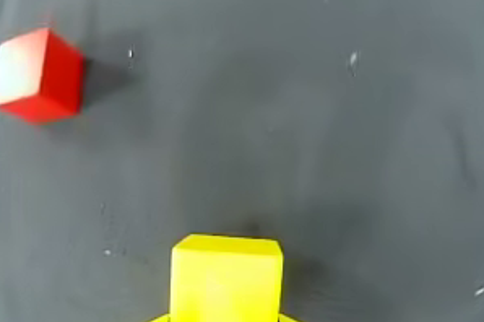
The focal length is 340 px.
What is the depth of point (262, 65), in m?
0.132
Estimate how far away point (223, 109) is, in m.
0.132
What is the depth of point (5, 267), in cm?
14.1
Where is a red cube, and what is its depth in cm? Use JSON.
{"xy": [39, 72], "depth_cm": 11.1}
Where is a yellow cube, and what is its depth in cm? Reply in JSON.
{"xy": [228, 278], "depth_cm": 9.2}
